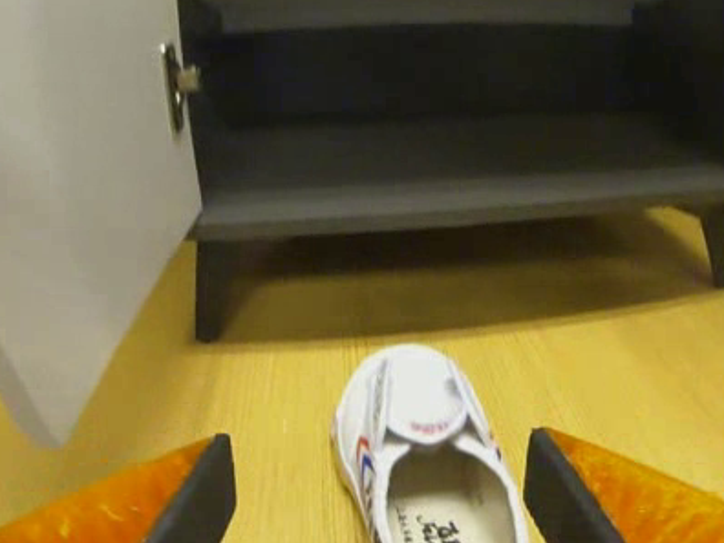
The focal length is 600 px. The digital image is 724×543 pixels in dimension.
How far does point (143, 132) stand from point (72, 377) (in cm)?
15.0

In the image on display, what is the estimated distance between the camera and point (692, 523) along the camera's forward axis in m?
0.095

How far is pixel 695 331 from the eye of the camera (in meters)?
0.391

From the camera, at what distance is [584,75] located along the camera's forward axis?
56.6 centimetres

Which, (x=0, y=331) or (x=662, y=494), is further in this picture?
(x=0, y=331)

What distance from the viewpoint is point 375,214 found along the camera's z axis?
36.6 cm

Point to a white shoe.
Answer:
(428,496)

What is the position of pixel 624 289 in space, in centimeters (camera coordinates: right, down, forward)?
(21.6, 2.3, 45.1)

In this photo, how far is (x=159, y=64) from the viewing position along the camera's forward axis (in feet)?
0.973

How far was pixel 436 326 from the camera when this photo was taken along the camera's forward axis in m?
0.438

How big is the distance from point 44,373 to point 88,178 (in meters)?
0.094

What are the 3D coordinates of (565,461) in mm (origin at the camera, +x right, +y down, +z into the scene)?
(48, 54, 130)

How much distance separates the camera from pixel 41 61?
175 mm

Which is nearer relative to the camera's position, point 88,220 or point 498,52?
point 88,220

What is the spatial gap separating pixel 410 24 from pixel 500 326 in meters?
0.341

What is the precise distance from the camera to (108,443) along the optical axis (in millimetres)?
345

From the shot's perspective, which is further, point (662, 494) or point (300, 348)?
point (300, 348)

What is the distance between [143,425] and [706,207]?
1.509 ft
